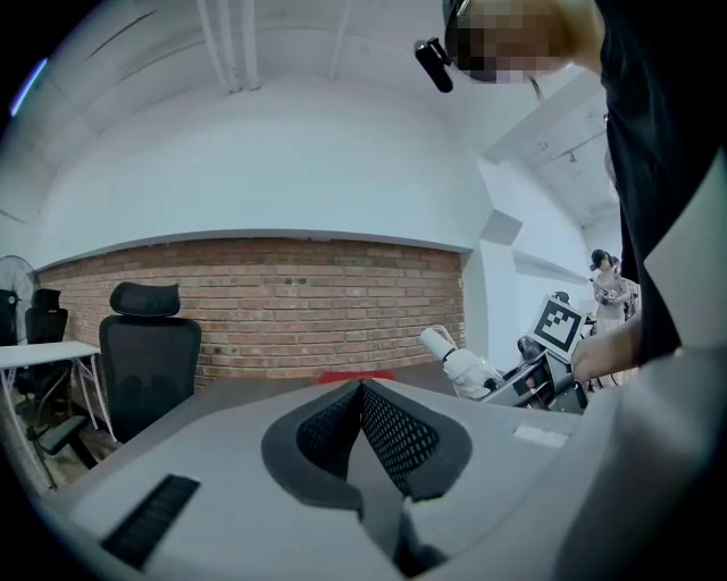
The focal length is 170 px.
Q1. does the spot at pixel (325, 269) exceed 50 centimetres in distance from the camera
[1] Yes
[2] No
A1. 1

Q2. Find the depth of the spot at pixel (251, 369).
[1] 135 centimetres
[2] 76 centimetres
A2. 2

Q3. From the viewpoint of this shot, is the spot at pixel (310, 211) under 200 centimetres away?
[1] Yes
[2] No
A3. 1

